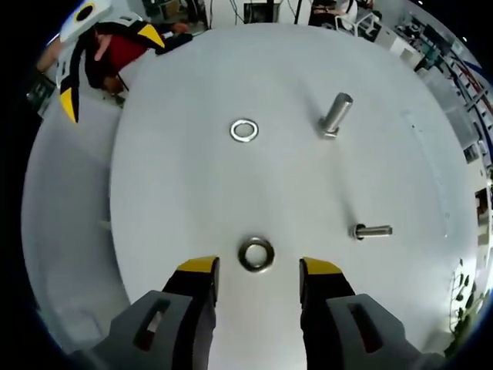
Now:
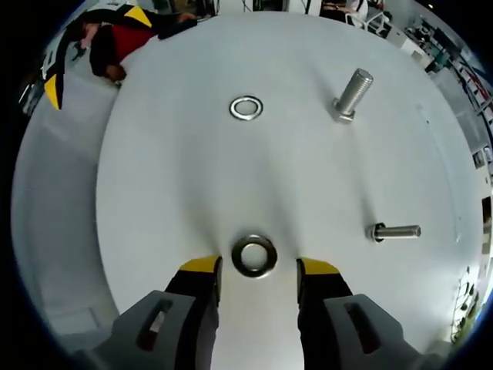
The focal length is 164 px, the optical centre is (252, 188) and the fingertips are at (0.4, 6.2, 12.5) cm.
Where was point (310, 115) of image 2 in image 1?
[299, 134]
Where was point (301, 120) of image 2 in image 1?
[291, 139]
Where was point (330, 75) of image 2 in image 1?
[316, 92]
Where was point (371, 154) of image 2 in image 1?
[354, 165]
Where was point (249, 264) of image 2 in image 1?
[252, 261]
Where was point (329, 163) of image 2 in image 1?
[315, 176]
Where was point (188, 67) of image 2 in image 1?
[188, 86]
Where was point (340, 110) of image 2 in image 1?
[325, 128]
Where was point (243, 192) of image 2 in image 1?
[244, 203]
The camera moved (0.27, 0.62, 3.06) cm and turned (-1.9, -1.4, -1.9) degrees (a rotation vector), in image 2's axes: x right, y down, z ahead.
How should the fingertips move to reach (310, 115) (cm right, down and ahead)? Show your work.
Match in image 1: (299, 134)
Lens distortion: too large to triangulate
Depth by eye: about 15.3 cm
Right of the camera: about 6.2 cm
Down from the camera: about -7.7 cm
From the fingertips = (right, down, depth) - fingertips = (6.2, -7.7, 15.3) - (0.4, 6.2, 12.5) = (5.8, -13.9, 2.8) cm
Between the fingers? no
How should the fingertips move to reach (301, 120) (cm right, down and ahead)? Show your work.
Match in image 1: (291, 139)
Lens distortion: too large to triangulate
Depth by eye: about 15.1 cm
Right of the camera: about 5.0 cm
Down from the camera: about -6.9 cm
From the fingertips = (right, down, depth) - fingertips = (5.0, -6.9, 15.1) - (0.4, 6.2, 12.5) = (4.6, -13.1, 2.6) cm
Between the fingers? no
